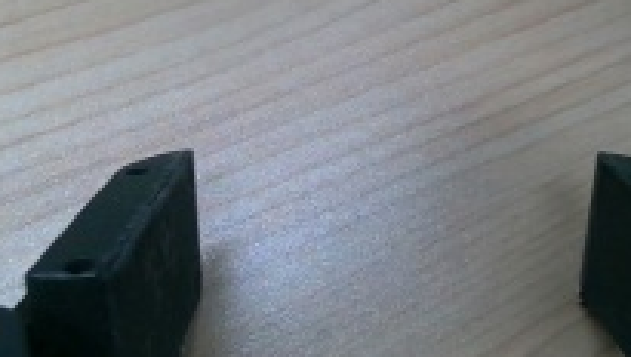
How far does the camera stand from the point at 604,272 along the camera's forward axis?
0.292 feet

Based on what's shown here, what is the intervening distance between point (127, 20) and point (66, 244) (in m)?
0.075

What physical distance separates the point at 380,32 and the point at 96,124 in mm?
57

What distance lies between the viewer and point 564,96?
0.407 ft

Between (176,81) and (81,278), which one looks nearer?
(81,278)

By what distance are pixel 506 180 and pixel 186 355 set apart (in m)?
0.061

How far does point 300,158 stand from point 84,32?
0.170 feet

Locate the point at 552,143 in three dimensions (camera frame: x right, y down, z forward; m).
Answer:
(0.043, -0.006, 0.119)

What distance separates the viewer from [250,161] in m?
0.118

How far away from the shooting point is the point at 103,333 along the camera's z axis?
0.217 feet

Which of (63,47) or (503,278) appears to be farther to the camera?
(63,47)

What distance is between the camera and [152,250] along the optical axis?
0.249 feet

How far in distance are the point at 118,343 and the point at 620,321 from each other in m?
0.061

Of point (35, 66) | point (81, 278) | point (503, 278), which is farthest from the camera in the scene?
point (35, 66)

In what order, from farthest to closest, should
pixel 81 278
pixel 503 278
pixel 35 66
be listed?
pixel 35 66
pixel 503 278
pixel 81 278

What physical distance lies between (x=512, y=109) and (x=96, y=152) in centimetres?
7.6

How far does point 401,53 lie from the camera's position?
12.9cm

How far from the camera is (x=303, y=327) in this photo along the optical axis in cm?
10.4

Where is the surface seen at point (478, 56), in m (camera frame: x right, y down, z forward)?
(0.032, -0.024, 0.129)

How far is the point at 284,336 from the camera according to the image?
0.103 meters

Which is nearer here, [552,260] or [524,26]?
[552,260]

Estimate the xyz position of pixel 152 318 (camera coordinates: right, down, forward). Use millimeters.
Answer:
(-18, 16, 75)

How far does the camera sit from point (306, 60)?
0.129 m
